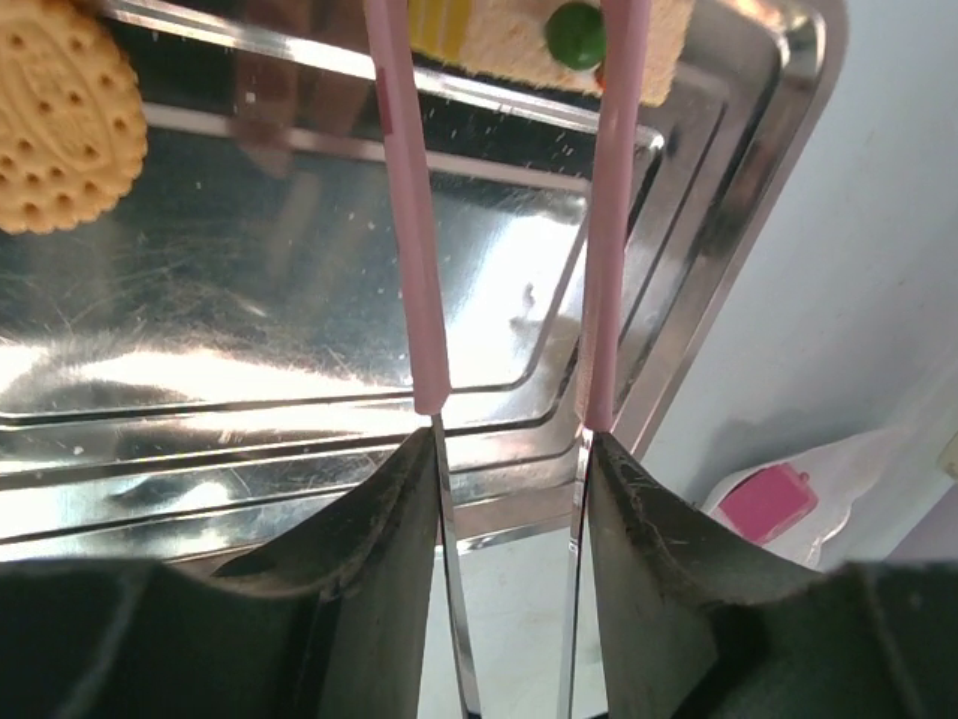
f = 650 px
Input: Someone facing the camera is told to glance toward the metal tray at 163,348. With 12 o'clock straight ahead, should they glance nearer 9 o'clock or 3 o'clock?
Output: 3 o'clock
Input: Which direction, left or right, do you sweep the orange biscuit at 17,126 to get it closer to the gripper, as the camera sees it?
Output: right
